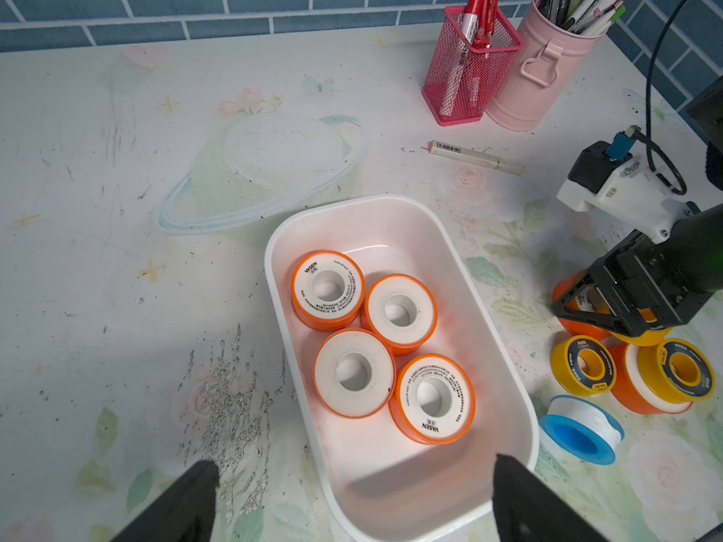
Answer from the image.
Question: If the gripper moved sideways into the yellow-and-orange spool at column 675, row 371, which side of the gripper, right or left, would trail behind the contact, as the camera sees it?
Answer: left

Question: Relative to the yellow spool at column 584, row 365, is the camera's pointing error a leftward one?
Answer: yes

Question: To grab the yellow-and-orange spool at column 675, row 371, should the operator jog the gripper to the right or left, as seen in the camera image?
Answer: right

